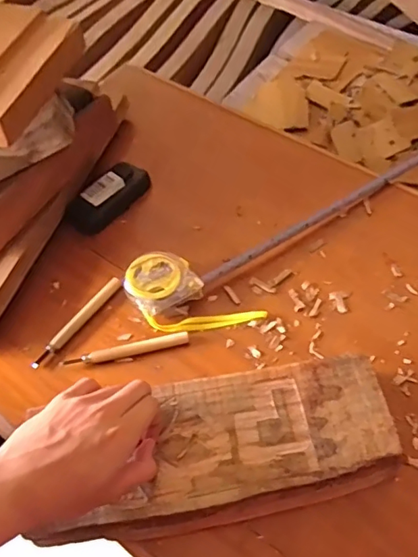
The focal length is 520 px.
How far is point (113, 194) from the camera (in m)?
0.600
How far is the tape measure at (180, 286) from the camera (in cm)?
53.1
